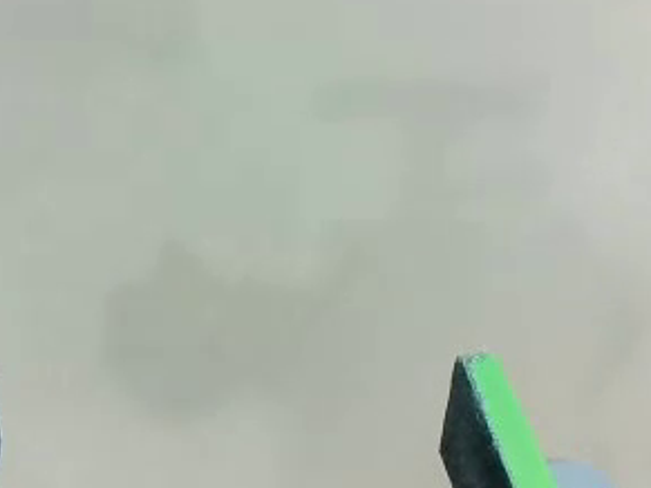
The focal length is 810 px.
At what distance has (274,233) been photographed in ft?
0.946

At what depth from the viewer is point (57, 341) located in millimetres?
263

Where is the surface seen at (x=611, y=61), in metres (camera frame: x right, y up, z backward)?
(0.128, 0.078, -0.341)

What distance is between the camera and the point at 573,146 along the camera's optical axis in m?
0.332

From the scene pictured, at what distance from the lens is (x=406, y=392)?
305mm

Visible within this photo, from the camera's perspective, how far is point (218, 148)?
28.2 cm

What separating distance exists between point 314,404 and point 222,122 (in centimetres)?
10.6

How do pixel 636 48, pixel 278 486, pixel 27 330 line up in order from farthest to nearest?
pixel 636 48, pixel 278 486, pixel 27 330

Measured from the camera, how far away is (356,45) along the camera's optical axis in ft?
0.986

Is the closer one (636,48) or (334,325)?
(334,325)

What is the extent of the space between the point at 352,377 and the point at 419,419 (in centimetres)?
3.3

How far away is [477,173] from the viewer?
31.6 centimetres

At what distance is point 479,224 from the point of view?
0.316 meters

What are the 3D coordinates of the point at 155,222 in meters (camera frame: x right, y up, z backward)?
(-0.058, 0.007, -0.275)

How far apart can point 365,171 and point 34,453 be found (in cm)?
15.5

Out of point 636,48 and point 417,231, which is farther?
point 636,48

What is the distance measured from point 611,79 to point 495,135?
0.226 ft

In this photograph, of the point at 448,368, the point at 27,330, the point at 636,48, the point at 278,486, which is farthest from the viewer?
the point at 636,48

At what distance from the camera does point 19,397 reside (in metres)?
0.259

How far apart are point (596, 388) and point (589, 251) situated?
0.191 feet

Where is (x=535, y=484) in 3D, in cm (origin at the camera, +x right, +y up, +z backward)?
(2.9, -3.3, -10.7)

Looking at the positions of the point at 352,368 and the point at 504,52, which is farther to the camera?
the point at 504,52

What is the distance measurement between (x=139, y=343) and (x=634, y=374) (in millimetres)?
212
